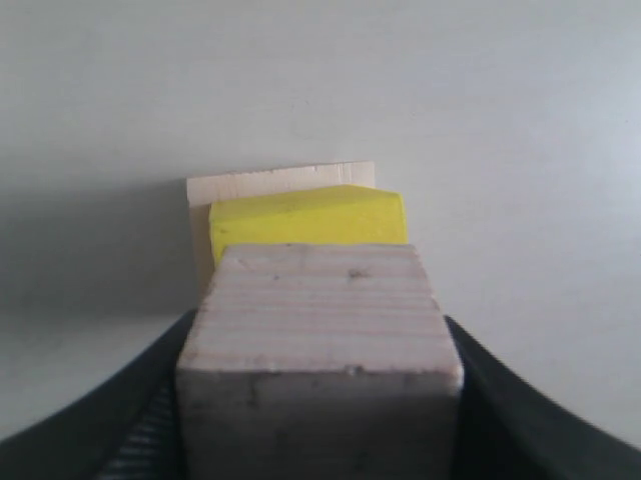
**how far from the small pale wooden cube seen at (322,370) are the gripper tips right now
(Unit: centimetres) Tell me briefly.**
approx 4.2 cm

**What left-right shift would put the TCP in line with the yellow cube seen at (344,214), in centimetres? Tell me briefly.**
0.6 cm right, approximately.

**In the approach direction, what's the distance between the fingertips and the yellow cube seen at (344,214), in centimetres? Tell me briefly.**
I'd say 4.0 cm.

**Homework: given the wrist camera view, must the robot's hand move up or down to point directly at the yellow cube seen at (344,214)? Tell me briefly.**
Direction: up.

